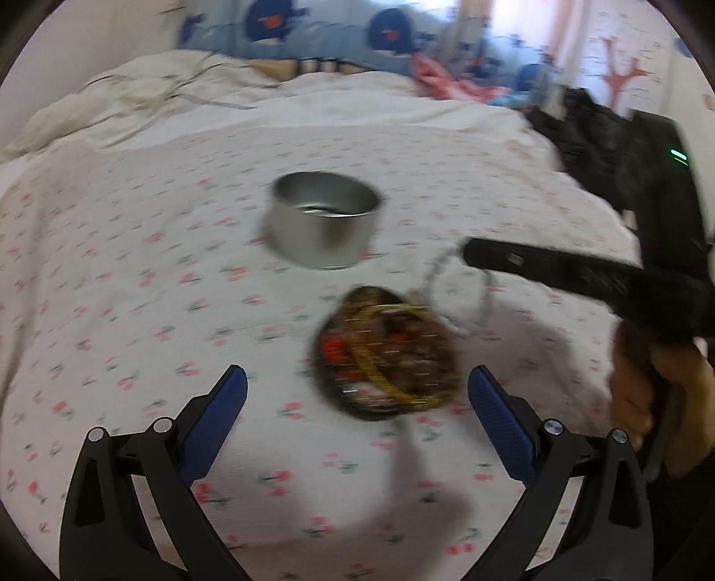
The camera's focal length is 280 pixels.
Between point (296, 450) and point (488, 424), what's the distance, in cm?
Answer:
Approximately 9.4 cm.
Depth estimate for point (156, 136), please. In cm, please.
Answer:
Approximately 40.6 cm.
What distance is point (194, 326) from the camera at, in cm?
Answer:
Approximately 16.4 cm.
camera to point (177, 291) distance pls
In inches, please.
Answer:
Approximately 7.1 in.
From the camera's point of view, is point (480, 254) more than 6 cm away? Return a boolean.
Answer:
True
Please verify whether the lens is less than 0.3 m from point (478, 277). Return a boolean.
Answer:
True
